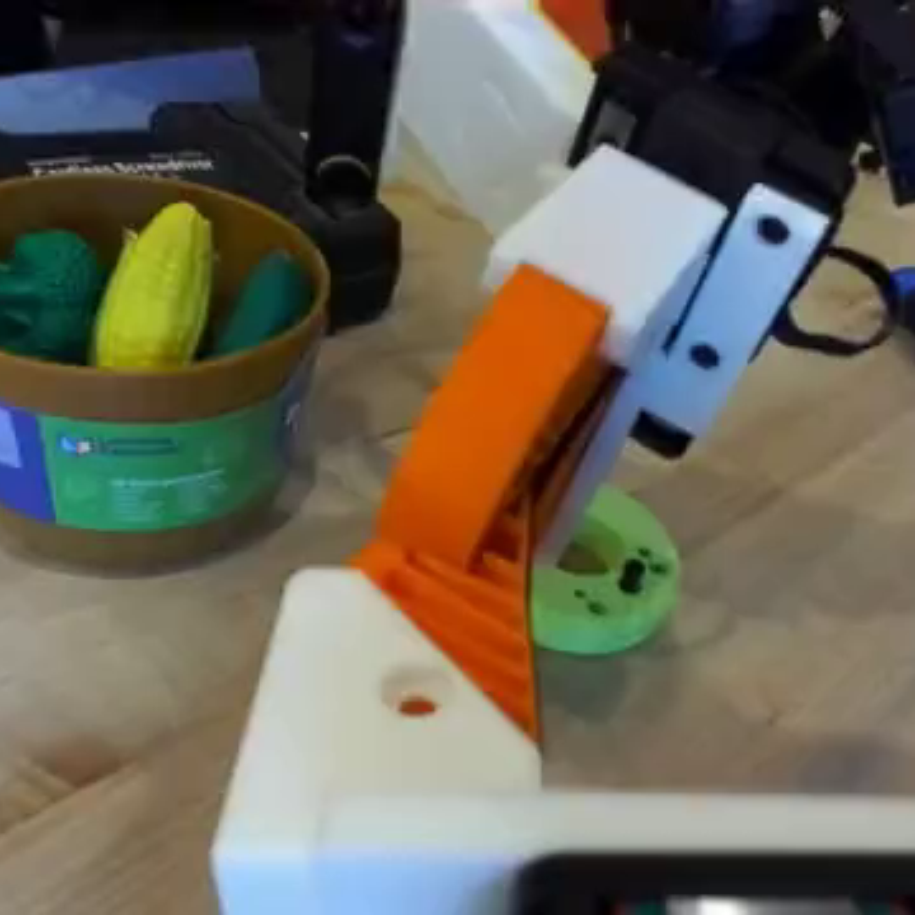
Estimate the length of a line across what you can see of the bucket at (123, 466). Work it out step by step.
Real size: about 15.2 cm
Edges: (76, 563), (119, 176)
Apparent size = sqrt((119 - 76)^2 + (563 - 176)^2) = 389 px
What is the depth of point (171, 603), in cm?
33.5
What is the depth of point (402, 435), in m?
0.439
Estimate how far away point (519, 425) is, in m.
0.135
